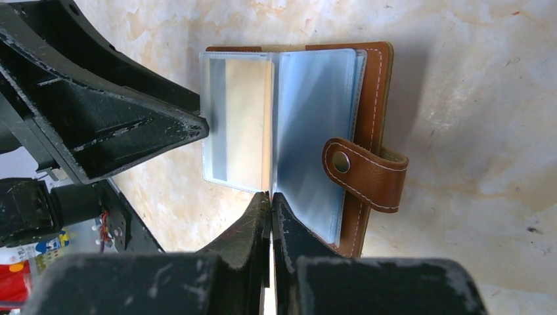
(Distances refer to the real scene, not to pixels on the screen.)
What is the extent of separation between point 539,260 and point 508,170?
3.8 centimetres

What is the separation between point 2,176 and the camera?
1.982ft

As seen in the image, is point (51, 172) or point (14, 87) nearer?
point (14, 87)

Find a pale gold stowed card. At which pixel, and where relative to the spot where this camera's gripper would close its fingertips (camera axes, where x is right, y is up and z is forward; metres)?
(246, 118), offset (-0.017, 0.047, 0.037)

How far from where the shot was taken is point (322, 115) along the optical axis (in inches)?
5.77

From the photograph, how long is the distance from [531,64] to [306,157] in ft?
0.331

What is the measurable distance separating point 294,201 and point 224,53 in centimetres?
10.4

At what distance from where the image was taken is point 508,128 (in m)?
0.111

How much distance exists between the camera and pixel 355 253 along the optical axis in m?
0.149

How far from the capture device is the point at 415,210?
0.465 ft

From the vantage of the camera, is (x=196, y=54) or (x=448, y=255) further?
(x=196, y=54)

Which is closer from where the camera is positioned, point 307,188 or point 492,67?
point 492,67

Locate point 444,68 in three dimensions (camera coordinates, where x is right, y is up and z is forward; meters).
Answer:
(0.072, 0.039, 0.122)

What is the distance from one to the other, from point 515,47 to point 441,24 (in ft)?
0.095

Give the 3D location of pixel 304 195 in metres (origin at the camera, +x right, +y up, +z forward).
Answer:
(0.015, -0.020, 0.161)

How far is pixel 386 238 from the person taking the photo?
0.155 m

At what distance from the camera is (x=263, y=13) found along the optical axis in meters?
0.181

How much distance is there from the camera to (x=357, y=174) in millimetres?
121
